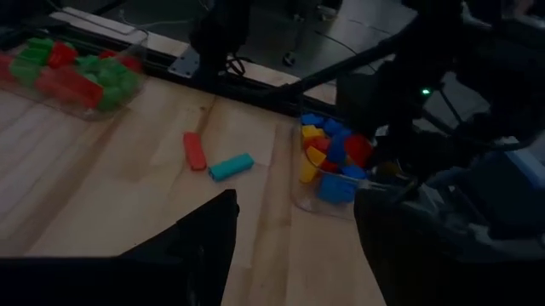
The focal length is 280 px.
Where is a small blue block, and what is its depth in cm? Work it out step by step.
Location: (239, 164)
Endpoints: (210, 175), (251, 158)
Size in the image = √((251 − 210)² + (175 − 158)²) = 44 px
True size ≈ 7.6 cm
Distance from the camera = focal length × true size ÷ size in the image = 280 × 7.6 ÷ 44 = 48.4 cm
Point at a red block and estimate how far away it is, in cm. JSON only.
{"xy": [196, 157], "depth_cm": 44.9}
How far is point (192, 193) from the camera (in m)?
0.410
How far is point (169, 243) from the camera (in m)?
0.063
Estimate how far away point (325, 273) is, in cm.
38.0
